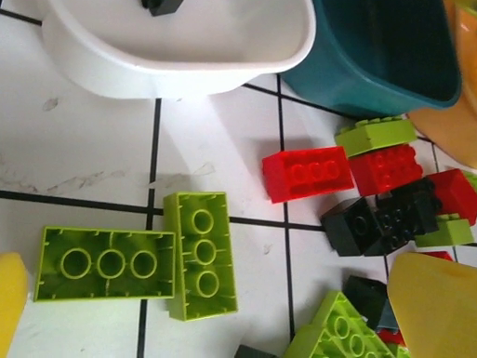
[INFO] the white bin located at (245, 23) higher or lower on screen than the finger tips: Higher
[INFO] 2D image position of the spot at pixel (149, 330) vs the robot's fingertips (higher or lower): Lower
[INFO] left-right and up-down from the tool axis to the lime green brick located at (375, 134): Right by 13.1 centimetres and down by 5.1 centimetres
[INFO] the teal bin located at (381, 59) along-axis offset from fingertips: 29.0 centimetres
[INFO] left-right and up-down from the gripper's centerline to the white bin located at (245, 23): Right by 3.0 centimetres and up by 2.6 centimetres
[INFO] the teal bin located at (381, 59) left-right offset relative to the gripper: Right by 17.6 centimetres
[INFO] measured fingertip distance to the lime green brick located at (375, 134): 23.2 centimetres
